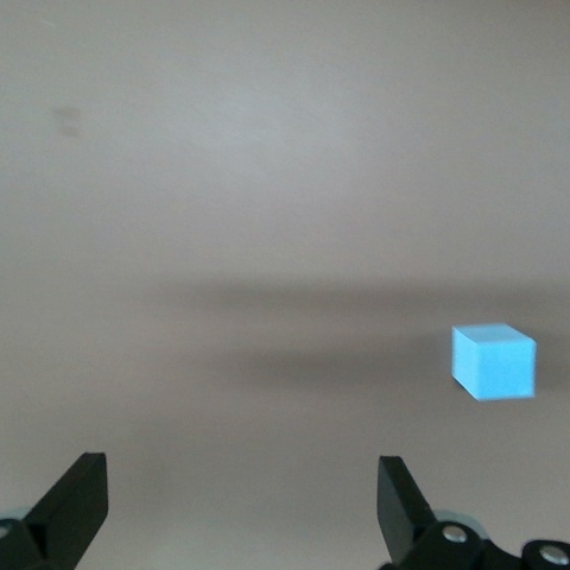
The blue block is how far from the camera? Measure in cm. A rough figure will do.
45 cm
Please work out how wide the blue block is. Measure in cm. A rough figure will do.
8 cm
